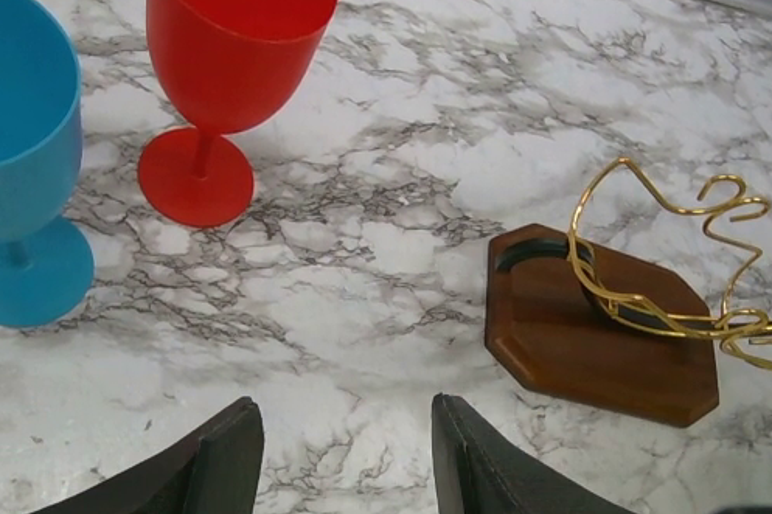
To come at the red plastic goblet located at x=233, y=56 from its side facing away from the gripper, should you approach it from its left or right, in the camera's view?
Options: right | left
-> left
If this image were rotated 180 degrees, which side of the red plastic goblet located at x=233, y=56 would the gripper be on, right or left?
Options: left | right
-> left
